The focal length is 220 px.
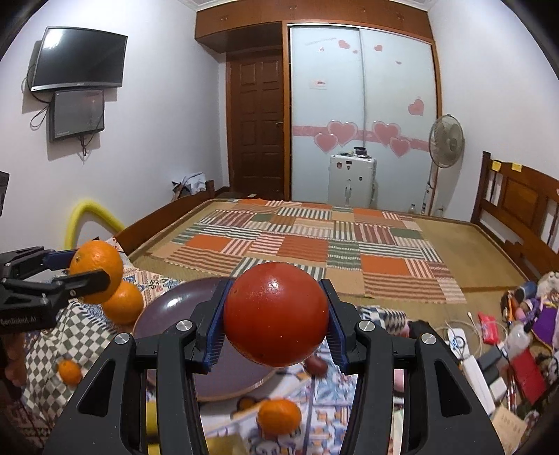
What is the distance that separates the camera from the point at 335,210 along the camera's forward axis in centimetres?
119.2

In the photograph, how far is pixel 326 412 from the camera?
5.78 inches

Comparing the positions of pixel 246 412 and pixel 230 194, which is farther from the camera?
pixel 230 194

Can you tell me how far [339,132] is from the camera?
1.80 m

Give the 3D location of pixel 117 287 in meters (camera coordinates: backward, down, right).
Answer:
(-0.158, 0.050, -0.143)

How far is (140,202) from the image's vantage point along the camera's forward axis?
1.49m

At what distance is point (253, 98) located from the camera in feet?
7.74

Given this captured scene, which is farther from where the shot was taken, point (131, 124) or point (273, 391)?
point (131, 124)

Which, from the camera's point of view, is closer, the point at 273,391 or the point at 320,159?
the point at 273,391

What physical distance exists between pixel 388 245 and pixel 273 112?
2241 mm

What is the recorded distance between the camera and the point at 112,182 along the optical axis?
1.18 meters

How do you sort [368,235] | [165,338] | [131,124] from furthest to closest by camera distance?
1. [131,124]
2. [368,235]
3. [165,338]

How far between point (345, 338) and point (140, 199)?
1.81 metres

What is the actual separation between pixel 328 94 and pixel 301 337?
2.12m

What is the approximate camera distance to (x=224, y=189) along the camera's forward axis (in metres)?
2.96

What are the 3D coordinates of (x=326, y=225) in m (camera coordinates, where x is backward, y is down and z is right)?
(-1.012, -0.035, 0.258)

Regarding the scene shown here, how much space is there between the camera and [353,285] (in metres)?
0.60

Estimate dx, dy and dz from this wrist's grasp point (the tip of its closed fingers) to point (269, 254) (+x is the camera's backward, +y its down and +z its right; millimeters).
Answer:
(-654, 43, -13)

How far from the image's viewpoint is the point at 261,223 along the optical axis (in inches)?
41.09

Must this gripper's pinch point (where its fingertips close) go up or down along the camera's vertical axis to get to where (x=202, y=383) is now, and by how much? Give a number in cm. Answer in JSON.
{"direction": "down", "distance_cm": 11.0}

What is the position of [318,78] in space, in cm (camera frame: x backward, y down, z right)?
(-161.7, -144.0, 42.7)

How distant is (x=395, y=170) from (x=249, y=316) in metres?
2.15

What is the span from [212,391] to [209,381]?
0.02 metres

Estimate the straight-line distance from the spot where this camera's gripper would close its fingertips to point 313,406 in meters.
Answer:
0.14

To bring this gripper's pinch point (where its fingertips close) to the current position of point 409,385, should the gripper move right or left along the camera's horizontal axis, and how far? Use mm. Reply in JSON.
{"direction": "right", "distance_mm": 49}

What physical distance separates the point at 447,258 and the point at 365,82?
171.0 cm

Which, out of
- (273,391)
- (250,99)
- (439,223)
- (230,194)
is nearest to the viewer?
(273,391)
